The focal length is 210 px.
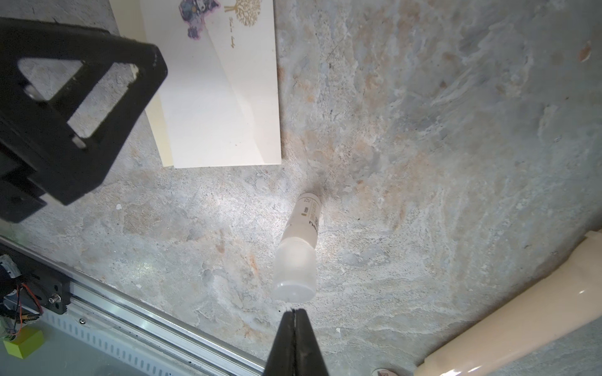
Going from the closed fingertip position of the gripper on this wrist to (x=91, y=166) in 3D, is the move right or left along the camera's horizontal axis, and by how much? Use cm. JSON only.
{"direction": "left", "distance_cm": 9.9}

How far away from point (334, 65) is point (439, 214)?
157 millimetres

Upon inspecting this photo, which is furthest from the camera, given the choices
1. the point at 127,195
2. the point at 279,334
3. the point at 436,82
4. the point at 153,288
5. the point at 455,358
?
the point at 153,288

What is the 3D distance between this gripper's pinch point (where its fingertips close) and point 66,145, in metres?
0.13

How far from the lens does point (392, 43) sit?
163 millimetres

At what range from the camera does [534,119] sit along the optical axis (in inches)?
6.38

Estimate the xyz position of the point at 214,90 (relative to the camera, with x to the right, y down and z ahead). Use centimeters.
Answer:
(-6.8, -9.3, 18.8)

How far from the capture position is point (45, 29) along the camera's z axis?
85mm

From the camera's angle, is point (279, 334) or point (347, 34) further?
point (347, 34)

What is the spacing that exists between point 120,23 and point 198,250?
0.22 metres

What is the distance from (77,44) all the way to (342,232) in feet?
0.71

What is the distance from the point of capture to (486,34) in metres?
0.15

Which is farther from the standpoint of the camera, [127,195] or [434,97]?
[127,195]

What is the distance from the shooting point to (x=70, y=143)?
0.325 feet

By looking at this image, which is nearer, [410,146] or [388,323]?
[410,146]

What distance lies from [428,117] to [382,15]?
0.08m

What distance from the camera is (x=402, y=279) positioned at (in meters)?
0.22

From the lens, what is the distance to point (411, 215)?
200mm

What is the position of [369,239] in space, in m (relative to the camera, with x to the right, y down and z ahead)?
(0.081, 0.035, 0.215)

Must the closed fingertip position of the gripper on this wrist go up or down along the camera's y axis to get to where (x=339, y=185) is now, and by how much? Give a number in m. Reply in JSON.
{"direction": "up", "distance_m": 0.066}

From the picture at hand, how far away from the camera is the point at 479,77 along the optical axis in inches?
6.31

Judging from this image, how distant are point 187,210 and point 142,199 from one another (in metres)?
0.06

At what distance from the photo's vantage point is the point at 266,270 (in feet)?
0.82

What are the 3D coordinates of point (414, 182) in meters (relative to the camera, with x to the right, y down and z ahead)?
(0.112, -0.017, 0.191)

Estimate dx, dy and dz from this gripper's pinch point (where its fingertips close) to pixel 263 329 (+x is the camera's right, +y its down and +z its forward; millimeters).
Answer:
(-34, 106, 185)

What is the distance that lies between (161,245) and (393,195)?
27.4cm

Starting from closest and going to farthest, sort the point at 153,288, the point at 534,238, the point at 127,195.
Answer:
the point at 534,238 < the point at 127,195 < the point at 153,288
